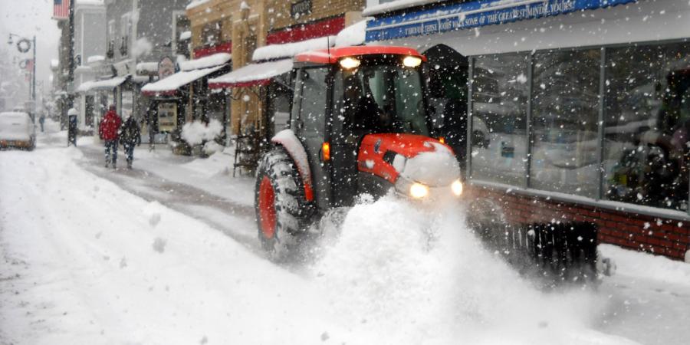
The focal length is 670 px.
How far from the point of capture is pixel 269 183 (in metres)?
7.74

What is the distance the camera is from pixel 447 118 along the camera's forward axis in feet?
37.1

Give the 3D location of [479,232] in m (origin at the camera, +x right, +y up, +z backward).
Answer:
(1.10, -0.49, -5.49)

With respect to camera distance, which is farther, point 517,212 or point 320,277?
point 517,212

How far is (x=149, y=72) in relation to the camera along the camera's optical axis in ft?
104

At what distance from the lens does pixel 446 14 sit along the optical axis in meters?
10.4

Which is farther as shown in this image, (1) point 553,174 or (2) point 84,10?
(2) point 84,10

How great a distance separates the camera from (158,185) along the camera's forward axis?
1508 cm

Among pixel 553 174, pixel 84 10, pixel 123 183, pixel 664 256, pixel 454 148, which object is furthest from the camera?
pixel 84 10

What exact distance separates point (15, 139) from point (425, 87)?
2216 centimetres

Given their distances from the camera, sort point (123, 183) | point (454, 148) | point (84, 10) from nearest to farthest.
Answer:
point (454, 148)
point (123, 183)
point (84, 10)

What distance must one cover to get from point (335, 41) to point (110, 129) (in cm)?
792

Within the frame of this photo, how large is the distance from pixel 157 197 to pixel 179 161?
9.45 m

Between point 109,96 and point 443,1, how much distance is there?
33357 mm

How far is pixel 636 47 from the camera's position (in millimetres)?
8023

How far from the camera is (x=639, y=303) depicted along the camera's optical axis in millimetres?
6113

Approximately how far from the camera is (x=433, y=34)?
1128 cm

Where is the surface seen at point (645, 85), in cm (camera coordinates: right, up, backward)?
(357, 103, -799)

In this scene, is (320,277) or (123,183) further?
(123,183)

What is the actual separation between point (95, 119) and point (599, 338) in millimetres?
32904

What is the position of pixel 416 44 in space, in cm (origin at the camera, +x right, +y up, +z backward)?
(129, 230, -1211)

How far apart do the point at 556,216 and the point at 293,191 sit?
13.0 feet

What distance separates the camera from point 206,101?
82.3ft
